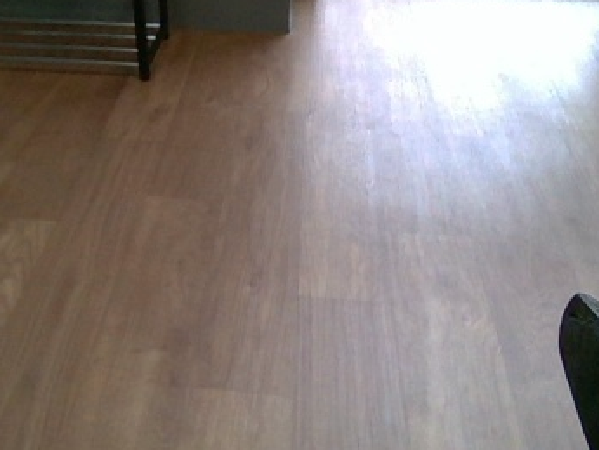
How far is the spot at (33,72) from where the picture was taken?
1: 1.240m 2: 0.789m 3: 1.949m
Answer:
1
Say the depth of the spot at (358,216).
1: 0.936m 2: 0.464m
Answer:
1
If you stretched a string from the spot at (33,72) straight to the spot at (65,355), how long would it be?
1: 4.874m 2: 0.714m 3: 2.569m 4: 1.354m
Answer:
2
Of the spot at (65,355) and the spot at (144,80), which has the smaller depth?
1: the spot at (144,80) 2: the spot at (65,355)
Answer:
2
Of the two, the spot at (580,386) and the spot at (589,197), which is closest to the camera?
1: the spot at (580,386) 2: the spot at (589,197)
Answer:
1
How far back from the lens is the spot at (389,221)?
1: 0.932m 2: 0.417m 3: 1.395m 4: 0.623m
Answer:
1
